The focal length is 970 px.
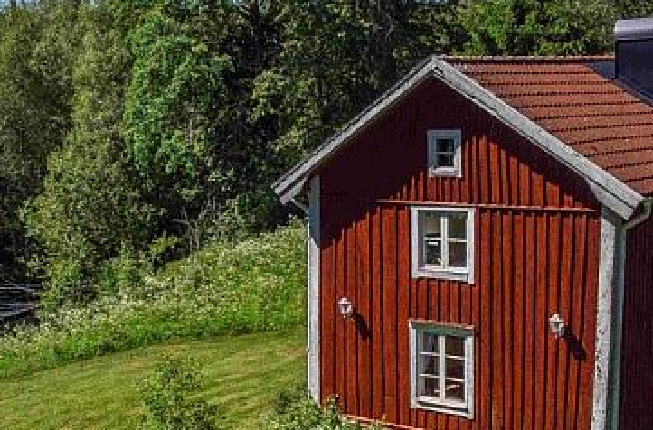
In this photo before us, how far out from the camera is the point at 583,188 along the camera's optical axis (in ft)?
48.3

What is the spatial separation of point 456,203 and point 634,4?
78.3ft

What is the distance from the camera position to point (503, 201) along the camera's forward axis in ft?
50.5

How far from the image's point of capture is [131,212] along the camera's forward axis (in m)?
38.7

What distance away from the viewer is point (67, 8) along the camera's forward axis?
53.6 metres

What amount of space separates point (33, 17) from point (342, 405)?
140ft

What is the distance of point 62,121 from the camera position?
4891 centimetres

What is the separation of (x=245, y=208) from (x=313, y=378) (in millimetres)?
18233

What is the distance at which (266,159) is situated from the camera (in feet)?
115

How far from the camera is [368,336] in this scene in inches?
664

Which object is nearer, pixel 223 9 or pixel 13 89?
pixel 223 9

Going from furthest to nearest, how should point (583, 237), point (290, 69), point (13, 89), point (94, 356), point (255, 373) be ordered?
point (13, 89) → point (290, 69) → point (94, 356) → point (255, 373) → point (583, 237)

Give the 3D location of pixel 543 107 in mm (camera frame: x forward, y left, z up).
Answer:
(15546, -3388, 1679)

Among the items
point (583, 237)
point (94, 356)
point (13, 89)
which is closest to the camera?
point (583, 237)

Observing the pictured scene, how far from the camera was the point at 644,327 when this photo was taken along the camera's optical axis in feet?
50.1

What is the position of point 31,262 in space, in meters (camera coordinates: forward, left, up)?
(40.67, 12.52, -2.03)

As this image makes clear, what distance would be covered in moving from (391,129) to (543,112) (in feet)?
8.38

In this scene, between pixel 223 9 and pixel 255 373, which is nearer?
pixel 255 373

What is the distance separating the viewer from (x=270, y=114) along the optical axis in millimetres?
35248

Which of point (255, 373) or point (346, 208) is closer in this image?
point (346, 208)

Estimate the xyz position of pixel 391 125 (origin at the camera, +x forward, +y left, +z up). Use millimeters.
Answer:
(16508, -1082, 1499)

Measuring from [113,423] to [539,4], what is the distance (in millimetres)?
24310

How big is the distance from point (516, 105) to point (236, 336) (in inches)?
510
